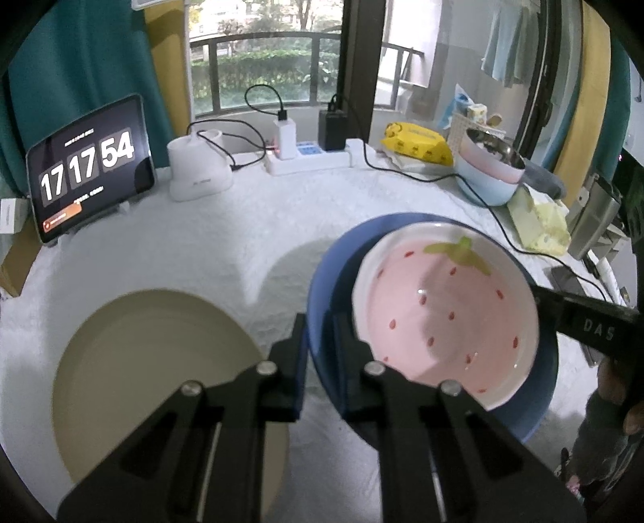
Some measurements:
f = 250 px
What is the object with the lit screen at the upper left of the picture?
It is a device displaying a digital clock.
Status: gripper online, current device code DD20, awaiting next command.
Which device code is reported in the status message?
The reported device code is DD20.
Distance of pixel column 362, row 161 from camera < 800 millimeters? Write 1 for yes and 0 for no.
1
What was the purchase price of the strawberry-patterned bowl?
The photo cannot tell.
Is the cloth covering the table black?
No, the cloth covering the table is white.
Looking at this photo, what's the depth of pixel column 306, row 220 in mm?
~290 millimeters.
